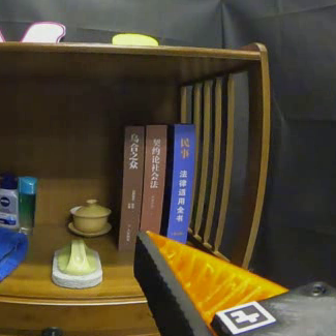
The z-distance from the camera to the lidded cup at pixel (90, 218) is 26.7 inches.
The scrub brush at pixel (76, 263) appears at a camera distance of 18.9 inches.
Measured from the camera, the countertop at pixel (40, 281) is 18.6 inches away.
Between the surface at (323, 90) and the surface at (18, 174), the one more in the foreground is the surface at (18, 174).
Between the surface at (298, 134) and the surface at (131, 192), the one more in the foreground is the surface at (131, 192).
